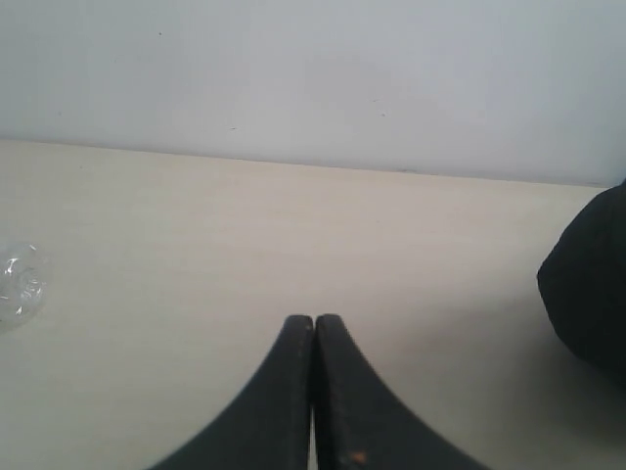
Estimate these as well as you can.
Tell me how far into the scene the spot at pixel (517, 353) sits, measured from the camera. Around 403 millimeters.
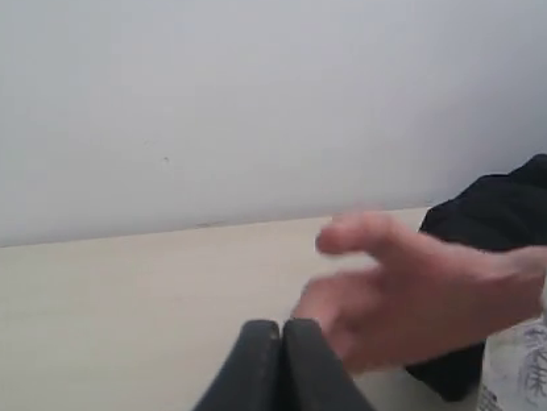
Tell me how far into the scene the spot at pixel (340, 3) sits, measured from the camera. Around 657 millimeters.
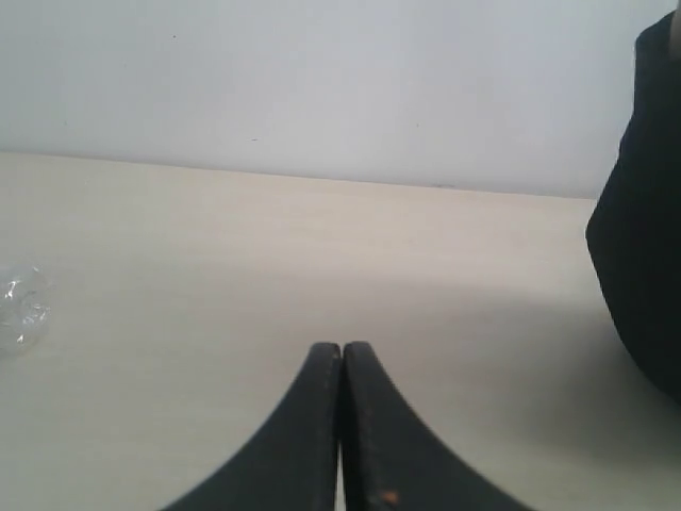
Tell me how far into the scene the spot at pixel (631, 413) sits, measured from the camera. Around 384 millimeters.
